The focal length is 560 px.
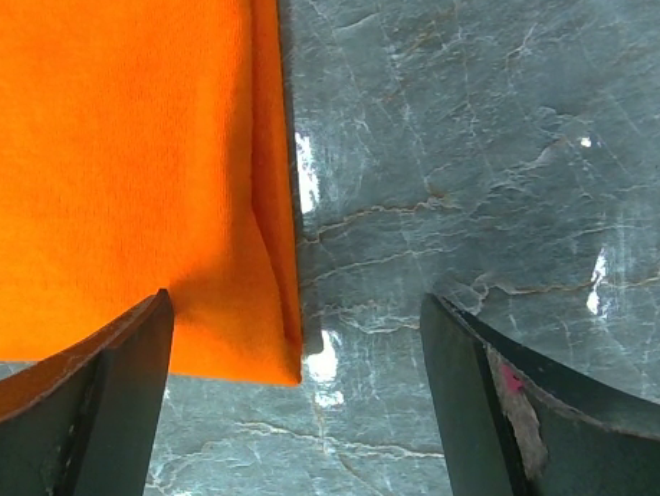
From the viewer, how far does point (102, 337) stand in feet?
0.365

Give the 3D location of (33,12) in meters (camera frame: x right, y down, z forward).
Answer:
(-0.079, -0.063, 0.143)

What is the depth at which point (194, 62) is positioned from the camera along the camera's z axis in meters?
0.135

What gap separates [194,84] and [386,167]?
0.053 meters

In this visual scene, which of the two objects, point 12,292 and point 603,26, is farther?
point 12,292

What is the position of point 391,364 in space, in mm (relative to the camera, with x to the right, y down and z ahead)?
(17, 33, 162)

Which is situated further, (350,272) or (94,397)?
(350,272)

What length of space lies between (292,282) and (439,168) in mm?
50

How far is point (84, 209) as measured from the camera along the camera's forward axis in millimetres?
151

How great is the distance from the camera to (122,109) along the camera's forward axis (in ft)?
0.465

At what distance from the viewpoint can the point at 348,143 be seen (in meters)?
0.150

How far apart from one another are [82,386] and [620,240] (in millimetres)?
122

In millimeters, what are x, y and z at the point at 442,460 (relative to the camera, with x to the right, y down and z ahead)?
(32, 61, 165)

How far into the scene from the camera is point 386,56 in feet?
0.465

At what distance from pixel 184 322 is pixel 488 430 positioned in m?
0.087

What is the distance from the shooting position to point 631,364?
0.470ft

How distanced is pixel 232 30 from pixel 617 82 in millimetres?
90

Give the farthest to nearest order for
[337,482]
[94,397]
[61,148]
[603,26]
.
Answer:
[337,482]
[61,148]
[603,26]
[94,397]

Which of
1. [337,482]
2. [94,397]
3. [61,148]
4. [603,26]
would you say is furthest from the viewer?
[337,482]

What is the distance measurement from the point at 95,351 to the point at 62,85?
0.262ft

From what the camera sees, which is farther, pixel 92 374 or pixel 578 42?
pixel 578 42

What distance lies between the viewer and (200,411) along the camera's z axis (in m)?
0.186

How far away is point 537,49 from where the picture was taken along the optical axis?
13.2cm
